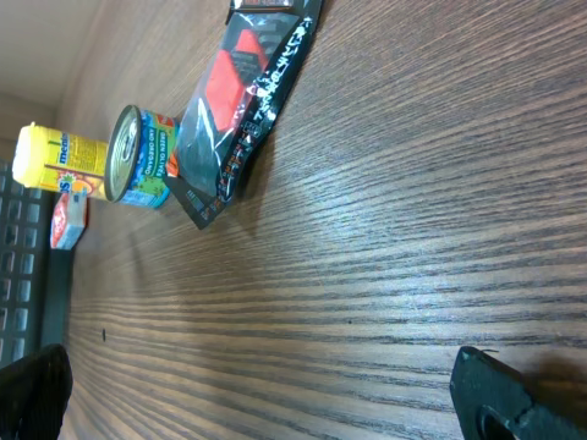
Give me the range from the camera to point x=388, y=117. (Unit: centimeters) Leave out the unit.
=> 14.4
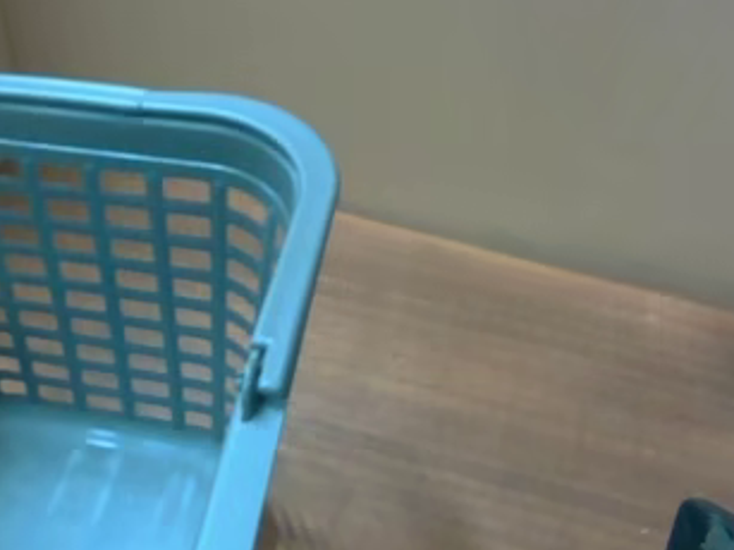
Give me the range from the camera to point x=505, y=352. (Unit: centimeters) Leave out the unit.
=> 64.7
